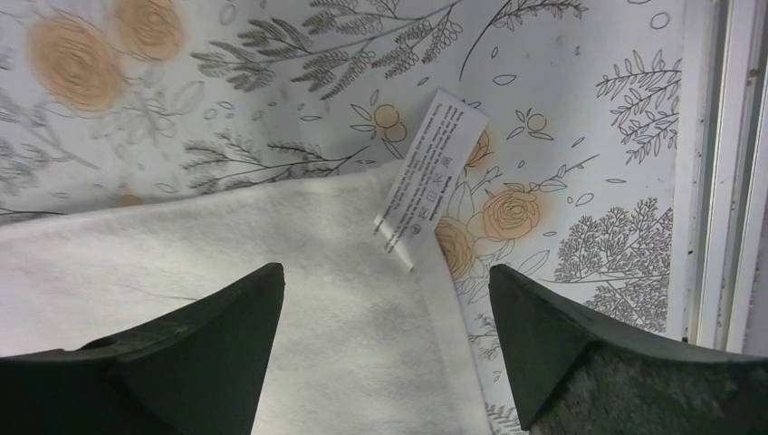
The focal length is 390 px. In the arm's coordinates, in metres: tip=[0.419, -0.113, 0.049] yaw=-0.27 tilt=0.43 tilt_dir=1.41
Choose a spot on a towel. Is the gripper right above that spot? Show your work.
Towel: pixel (371, 373)
Going straight down, the gripper lands at: (391, 216)
Gap right in the picture ≈ -0.012 m
Gap up in the picture ≈ -0.108 m
Picture right, in the arm's axes = (cos(yaw), sin(yaw)) = (cos(-0.27), sin(-0.27)) = (0.964, -0.267)
Picture up, in the arm's axes = (-sin(yaw), cos(yaw)) = (0.267, 0.964)
Move = gap right × picture right + gap up × picture up = -0.012 × (0.964, -0.267) + (-0.108) × (0.267, 0.964) = (-0.040, -0.101) m
New position = tip + move = (0.419, -0.113) + (-0.040, -0.101) = (0.379, -0.214) m
Length of the move = √((-0.040)² + (-0.101)²) = 0.109 m
Lined up (within 0.02 m)? 0.109 ≥ 0.02, so no
